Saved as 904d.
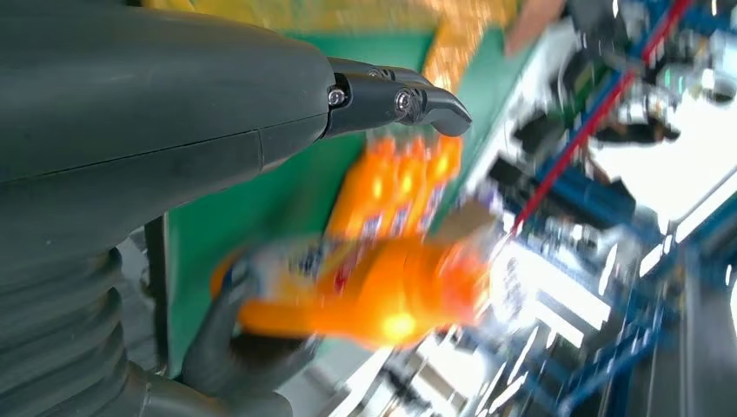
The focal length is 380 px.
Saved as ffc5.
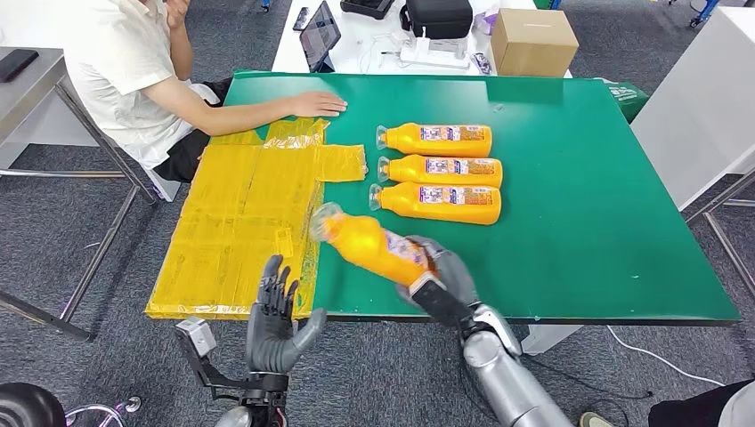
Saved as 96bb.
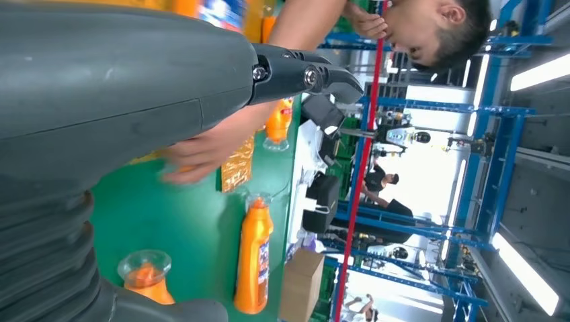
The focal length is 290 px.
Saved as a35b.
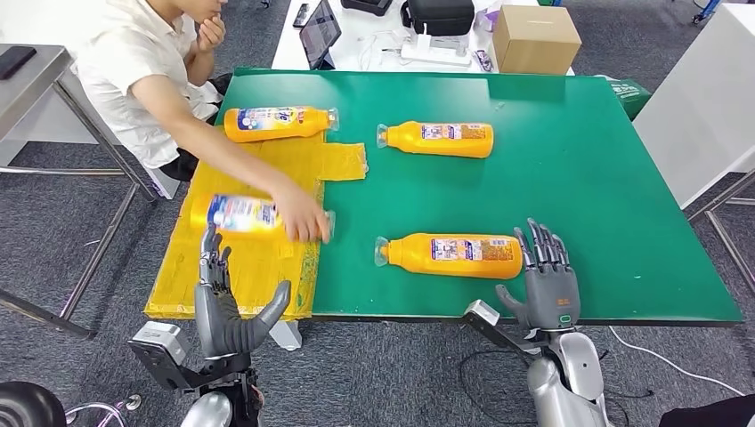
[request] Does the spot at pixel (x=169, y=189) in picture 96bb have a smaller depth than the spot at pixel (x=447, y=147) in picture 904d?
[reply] Yes
